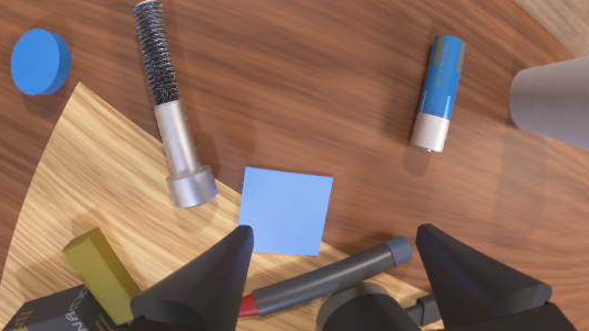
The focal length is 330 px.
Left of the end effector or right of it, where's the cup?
Right
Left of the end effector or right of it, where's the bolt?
Left
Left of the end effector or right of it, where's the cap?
Left
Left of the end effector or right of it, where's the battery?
Right
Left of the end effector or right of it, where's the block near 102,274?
Left
